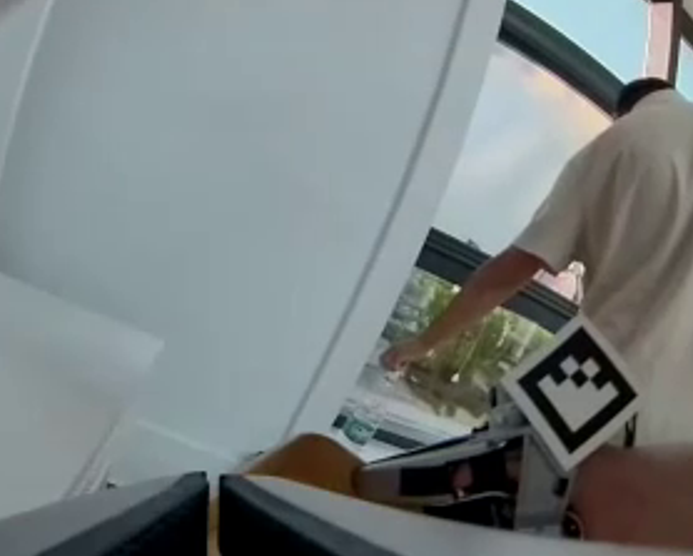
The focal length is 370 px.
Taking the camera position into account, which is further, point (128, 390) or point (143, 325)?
point (143, 325)

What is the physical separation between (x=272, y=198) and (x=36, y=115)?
0.646 m

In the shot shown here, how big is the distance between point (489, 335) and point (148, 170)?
1.334m

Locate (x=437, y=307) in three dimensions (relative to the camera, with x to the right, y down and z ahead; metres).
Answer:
(0.329, 0.105, 1.416)

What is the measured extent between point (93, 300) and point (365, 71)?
0.882m

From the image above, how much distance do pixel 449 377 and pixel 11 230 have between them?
158.2 cm

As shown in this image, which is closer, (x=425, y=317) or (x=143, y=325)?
(x=143, y=325)

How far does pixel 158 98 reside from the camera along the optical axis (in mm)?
755

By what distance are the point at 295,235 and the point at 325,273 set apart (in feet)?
0.383

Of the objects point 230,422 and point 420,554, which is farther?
point 230,422

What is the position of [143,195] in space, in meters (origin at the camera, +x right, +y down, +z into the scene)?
(-0.467, -0.204, 0.786)

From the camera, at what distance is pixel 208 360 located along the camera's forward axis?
89.5 centimetres

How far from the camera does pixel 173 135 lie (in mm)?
780

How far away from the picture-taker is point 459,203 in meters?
1.447

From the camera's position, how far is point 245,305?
89.3 cm

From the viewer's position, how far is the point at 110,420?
325 millimetres

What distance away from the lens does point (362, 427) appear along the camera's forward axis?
112.6cm

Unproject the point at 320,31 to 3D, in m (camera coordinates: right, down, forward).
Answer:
(-0.028, -0.582, 0.820)

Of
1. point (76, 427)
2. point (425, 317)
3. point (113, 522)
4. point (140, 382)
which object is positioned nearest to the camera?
point (113, 522)

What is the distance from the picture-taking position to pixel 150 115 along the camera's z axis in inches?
29.83

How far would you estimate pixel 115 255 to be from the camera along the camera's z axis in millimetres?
792

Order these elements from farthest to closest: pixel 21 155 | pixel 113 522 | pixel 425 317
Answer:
1. pixel 425 317
2. pixel 21 155
3. pixel 113 522

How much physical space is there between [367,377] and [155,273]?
2.269ft
